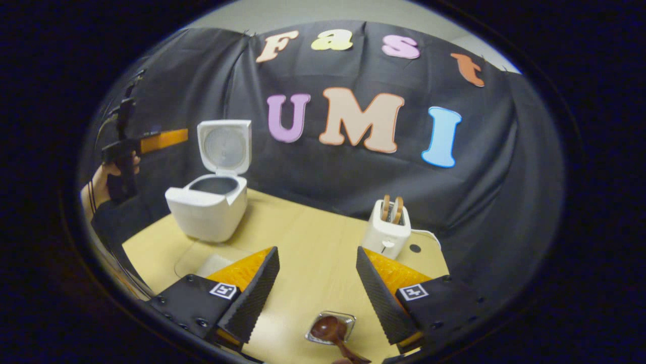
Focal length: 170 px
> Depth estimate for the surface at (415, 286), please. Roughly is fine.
61 millimetres
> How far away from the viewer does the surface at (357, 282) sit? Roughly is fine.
368 millimetres
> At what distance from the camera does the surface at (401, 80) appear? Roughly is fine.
480 millimetres
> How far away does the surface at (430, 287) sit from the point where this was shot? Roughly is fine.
56 millimetres
